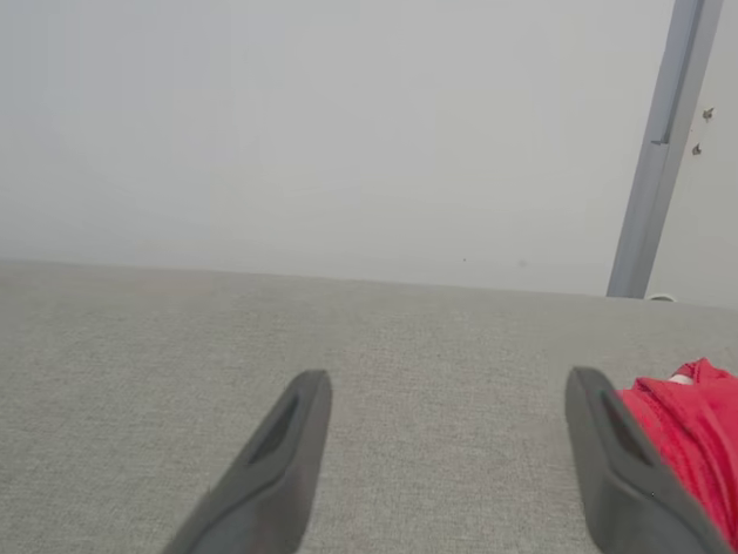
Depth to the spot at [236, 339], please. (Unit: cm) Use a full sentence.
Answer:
The distance from the camera to the spot at [236, 339] is 38.7 centimeters.
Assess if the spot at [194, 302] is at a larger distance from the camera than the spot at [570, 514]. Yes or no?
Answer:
Yes
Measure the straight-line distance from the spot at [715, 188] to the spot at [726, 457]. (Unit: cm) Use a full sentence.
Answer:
The Euclidean distance from the spot at [715, 188] to the spot at [726, 457] measures 48.3 centimeters.
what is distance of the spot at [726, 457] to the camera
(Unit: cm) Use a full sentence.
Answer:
The z-distance from the camera to the spot at [726, 457] is 23.8 centimeters.
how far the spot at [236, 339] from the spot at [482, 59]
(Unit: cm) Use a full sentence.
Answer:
A string stretched from the spot at [236, 339] to the spot at [482, 59] would measure 37.7 centimeters.
